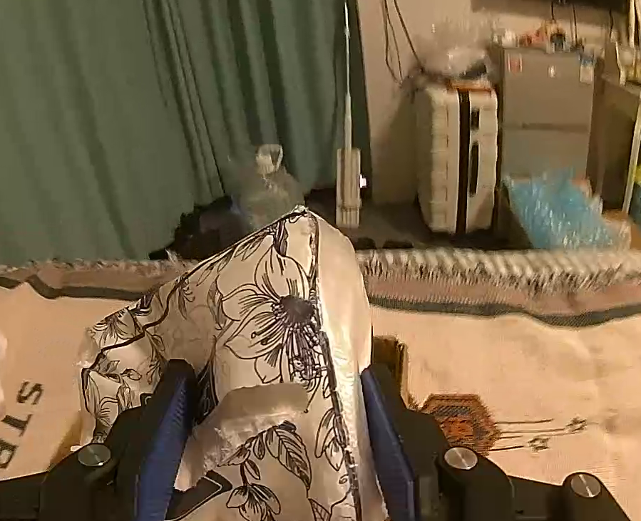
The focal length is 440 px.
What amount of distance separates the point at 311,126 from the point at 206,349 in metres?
2.04

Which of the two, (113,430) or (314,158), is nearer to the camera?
(113,430)

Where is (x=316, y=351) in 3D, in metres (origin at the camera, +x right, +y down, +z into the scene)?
(-0.001, 0.020, 0.097)

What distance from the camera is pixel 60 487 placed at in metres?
0.06

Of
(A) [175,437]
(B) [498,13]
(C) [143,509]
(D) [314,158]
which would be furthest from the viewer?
(D) [314,158]

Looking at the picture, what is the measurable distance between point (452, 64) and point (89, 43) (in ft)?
4.29

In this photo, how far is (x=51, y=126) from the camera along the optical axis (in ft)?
3.73

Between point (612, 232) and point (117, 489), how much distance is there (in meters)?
1.49

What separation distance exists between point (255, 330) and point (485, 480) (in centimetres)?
6.1

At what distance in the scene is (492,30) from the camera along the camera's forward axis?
4.856ft

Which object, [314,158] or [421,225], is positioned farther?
[314,158]

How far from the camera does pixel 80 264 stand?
0.57 m

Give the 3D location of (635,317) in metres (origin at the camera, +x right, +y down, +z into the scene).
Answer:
(0.352, 0.062, 0.393)

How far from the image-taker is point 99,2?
4.220 ft

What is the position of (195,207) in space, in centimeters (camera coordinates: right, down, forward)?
(-62.3, -26.8, 212.3)

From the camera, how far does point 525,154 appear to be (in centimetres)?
150.5

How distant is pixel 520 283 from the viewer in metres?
0.48

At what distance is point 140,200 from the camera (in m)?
1.66

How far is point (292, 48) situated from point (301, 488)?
201.4 centimetres

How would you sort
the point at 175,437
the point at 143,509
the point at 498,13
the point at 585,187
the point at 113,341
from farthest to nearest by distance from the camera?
the point at 498,13
the point at 585,187
the point at 113,341
the point at 175,437
the point at 143,509

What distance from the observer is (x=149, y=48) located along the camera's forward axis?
1.68 meters

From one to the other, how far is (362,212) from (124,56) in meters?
1.27
